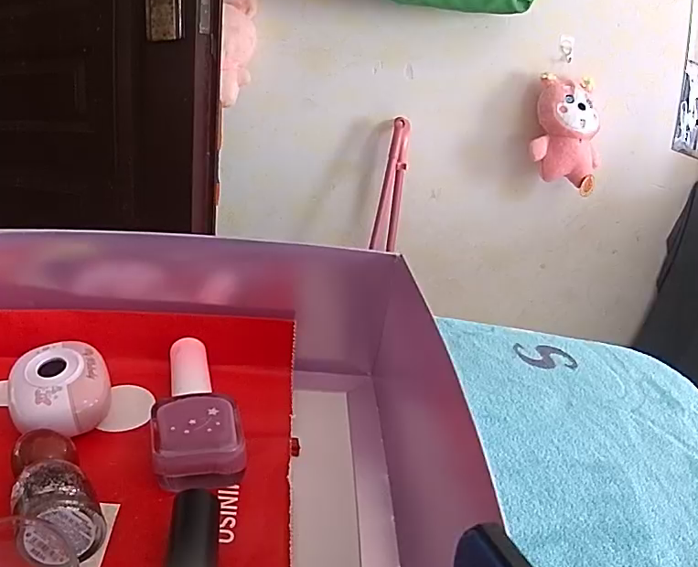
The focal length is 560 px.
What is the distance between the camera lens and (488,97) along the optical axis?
1.15 meters

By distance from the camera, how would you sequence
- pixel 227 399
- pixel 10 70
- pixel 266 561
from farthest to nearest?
pixel 10 70 → pixel 227 399 → pixel 266 561

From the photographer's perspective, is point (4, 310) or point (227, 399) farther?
point (4, 310)

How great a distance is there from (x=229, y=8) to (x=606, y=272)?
104.6 cm

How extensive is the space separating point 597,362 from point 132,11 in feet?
2.68

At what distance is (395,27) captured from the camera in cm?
108.2

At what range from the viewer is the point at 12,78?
88.1 cm

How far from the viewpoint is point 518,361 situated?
1.063 feet

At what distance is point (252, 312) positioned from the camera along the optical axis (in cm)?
25.9

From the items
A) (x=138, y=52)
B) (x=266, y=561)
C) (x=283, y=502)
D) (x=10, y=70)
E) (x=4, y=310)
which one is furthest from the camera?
(x=10, y=70)

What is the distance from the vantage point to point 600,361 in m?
0.34

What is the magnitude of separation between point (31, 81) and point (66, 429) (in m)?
0.94

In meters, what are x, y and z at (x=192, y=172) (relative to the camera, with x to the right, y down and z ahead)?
(-0.247, -0.186, 0.877)

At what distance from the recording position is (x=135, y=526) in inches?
6.71

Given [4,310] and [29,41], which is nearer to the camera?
[4,310]

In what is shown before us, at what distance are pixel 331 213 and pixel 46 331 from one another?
1.02 metres

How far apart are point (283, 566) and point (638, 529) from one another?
159 mm

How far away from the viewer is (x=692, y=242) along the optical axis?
1.20 meters

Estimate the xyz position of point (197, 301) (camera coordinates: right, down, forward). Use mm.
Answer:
(-70, 8, 254)

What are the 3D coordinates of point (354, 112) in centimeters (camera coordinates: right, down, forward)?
(2.3, -36.1, 115.5)

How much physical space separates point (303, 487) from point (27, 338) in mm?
154

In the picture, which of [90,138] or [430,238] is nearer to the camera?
[90,138]

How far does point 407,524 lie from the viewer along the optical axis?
0.597 ft
